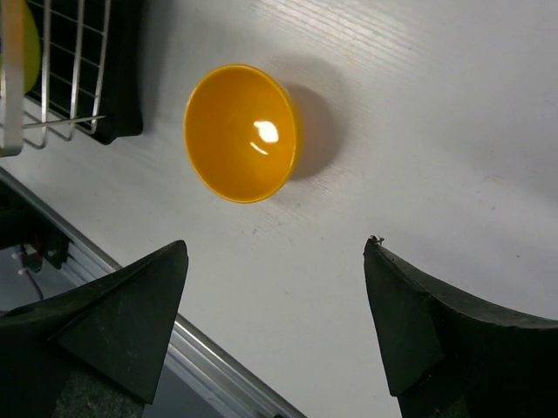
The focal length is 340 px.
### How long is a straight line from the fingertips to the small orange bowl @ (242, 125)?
195 millimetres

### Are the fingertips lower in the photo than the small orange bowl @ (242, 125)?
yes

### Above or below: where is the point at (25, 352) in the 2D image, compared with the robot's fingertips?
below

